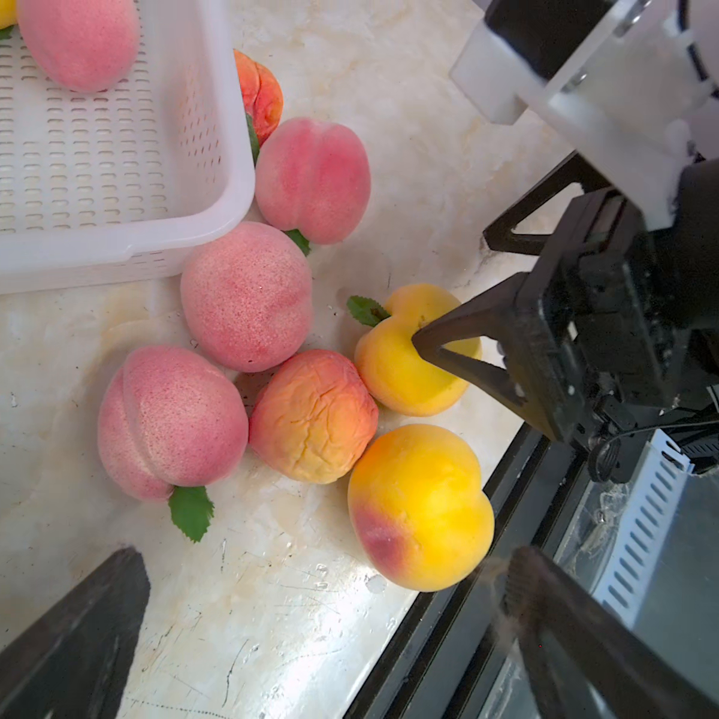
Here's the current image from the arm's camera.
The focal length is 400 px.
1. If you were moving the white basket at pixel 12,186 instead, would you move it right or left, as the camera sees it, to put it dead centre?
Right.
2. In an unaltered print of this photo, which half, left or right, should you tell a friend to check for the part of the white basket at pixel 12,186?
Left.
